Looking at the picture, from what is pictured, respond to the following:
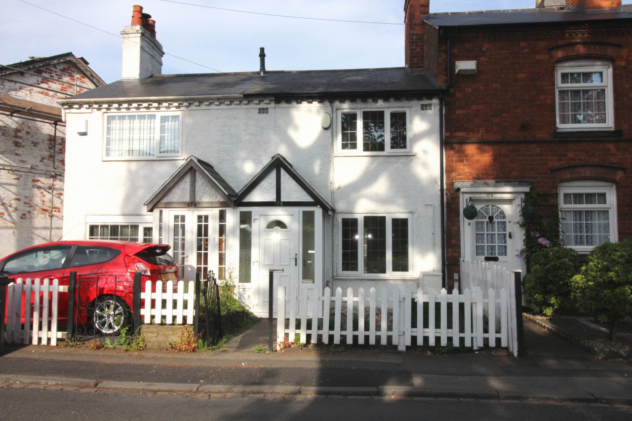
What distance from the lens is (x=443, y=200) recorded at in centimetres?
1085

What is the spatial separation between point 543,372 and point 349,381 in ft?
9.01

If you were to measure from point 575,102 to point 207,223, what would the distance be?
9384mm

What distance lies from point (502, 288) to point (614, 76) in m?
6.99

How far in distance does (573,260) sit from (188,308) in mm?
7853

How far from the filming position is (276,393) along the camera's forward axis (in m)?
5.53

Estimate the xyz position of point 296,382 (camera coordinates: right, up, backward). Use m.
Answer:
(-0.25, -2.23, -5.79)

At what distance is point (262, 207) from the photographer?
34.1 ft

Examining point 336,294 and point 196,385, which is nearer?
point 196,385

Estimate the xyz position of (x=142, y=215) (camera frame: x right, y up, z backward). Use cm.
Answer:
(-450, -14, -1161)

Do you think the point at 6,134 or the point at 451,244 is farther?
the point at 6,134

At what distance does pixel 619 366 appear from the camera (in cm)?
646

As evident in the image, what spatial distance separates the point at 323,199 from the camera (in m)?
10.3

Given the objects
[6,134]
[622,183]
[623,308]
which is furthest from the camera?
[6,134]

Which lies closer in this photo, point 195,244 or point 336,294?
point 336,294

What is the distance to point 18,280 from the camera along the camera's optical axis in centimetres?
743

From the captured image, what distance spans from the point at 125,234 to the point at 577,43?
1213cm

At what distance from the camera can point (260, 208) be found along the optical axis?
34.2 ft

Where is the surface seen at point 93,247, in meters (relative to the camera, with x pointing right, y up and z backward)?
(-4.05, -0.66, -8.14)

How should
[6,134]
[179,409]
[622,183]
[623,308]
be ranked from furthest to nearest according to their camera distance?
1. [6,134]
2. [622,183]
3. [623,308]
4. [179,409]

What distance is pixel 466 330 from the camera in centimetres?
708

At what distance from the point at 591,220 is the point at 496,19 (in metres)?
5.82

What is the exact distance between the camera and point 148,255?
27.5ft
